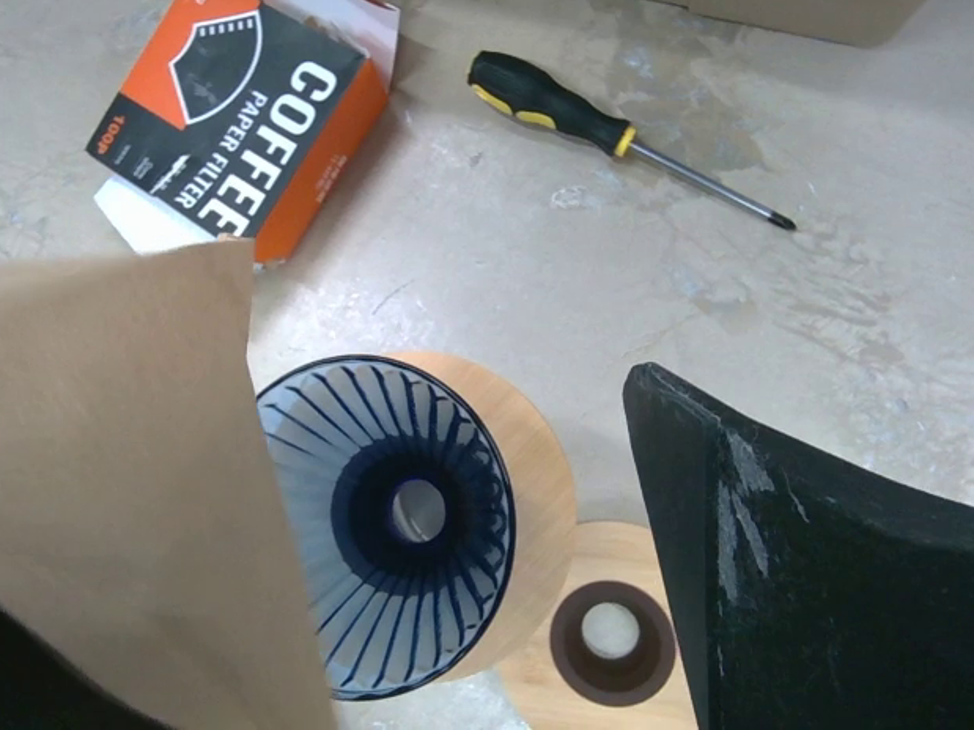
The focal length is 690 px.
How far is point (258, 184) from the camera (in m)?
0.38
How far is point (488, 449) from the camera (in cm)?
19.2
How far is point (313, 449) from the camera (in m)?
0.23
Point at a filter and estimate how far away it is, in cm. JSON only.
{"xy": [380, 446], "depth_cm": 25.1}
